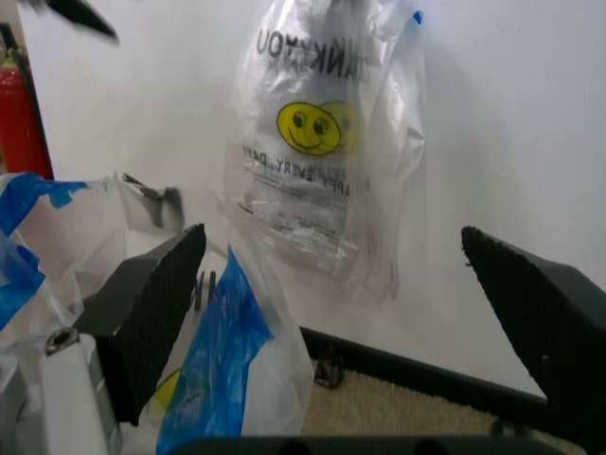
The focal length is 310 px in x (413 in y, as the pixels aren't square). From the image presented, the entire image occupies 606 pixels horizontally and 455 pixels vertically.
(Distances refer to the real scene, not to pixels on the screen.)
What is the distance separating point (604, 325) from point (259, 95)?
49.8cm

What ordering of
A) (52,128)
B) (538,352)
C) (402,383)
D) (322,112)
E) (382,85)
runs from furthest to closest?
(52,128) > (402,383) > (322,112) > (382,85) > (538,352)

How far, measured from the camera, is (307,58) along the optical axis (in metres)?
0.47

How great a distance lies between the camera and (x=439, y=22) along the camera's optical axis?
44.4cm

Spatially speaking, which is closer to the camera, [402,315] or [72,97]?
[402,315]

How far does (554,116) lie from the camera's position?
16.79 inches

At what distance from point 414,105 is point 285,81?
0.695 feet

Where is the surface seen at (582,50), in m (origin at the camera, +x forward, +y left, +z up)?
(0.401, -0.372, 0.175)

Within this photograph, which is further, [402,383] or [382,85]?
[402,383]

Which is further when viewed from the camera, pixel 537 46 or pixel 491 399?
pixel 491 399

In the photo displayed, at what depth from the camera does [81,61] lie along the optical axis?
688 mm

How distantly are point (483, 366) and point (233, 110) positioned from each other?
564mm

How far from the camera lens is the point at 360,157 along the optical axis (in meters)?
0.44

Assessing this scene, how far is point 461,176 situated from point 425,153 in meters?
0.06

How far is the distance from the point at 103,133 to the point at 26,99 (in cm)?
26.6

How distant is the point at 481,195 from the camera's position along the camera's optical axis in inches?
18.92

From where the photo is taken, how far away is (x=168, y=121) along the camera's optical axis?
64.7cm

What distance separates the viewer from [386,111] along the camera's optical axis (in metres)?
0.38

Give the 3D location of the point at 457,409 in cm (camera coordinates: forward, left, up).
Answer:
(56.8, -29.4, -25.2)

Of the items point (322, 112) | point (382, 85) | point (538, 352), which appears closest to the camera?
point (538, 352)

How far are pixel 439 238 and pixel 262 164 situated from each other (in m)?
0.31

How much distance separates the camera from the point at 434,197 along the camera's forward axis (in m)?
0.50

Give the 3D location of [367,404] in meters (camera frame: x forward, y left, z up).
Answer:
(0.578, -0.128, -0.248)
